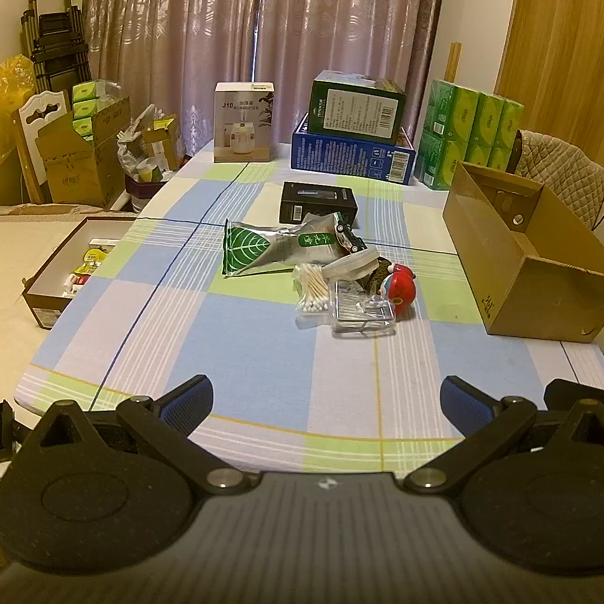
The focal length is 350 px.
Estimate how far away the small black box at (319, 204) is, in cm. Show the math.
Physical size: about 12.8 cm
Edge pixels: (281, 202), (357, 207)
Size in the image = sqrt((357 - 281)^2 + (207 - 202)^2) = 76 px
Depth = focal length * physical size / size in the image = 350 * 12.8 / 76 = 58.9 cm
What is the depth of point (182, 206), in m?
0.595
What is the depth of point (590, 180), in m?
0.838
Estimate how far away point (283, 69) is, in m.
1.441
